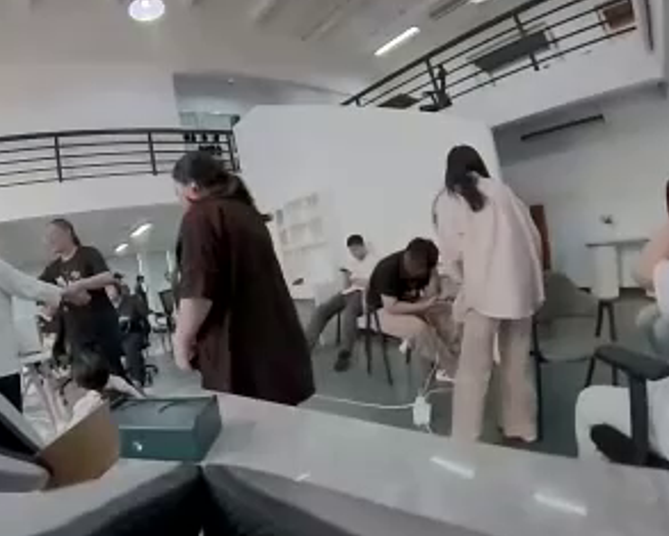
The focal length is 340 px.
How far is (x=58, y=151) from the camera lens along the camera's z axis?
13.592 feet

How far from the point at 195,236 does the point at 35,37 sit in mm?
6745

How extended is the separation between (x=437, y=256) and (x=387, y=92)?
182.64 inches

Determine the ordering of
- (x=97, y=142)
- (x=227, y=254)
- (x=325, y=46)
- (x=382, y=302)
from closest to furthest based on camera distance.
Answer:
1. (x=227, y=254)
2. (x=382, y=302)
3. (x=97, y=142)
4. (x=325, y=46)

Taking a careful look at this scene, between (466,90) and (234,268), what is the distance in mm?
5972

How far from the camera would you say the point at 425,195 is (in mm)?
3904

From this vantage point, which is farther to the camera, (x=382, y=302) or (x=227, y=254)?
(x=382, y=302)

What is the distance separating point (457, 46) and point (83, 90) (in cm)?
638.4

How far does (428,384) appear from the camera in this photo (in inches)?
110.59

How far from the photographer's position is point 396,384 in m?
2.945

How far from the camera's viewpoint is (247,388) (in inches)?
41.29

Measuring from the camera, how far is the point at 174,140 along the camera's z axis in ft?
18.520

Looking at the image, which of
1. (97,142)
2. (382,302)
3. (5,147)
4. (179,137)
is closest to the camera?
(382,302)

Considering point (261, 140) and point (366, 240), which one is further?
point (261, 140)

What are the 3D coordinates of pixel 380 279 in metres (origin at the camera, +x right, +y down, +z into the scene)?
(0.375, 0.091, 2.955)

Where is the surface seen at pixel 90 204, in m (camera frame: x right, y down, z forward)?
(-3.729, -1.107, 4.440)

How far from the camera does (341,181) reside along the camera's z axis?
456.5cm

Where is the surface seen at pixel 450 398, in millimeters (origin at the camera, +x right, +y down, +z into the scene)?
(889, 920, 2548)

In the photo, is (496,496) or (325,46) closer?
(496,496)

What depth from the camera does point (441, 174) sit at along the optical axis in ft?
12.400

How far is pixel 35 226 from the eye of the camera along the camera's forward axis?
405.2cm

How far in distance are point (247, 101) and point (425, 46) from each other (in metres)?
4.450

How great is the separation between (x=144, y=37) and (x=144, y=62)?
0.610 meters
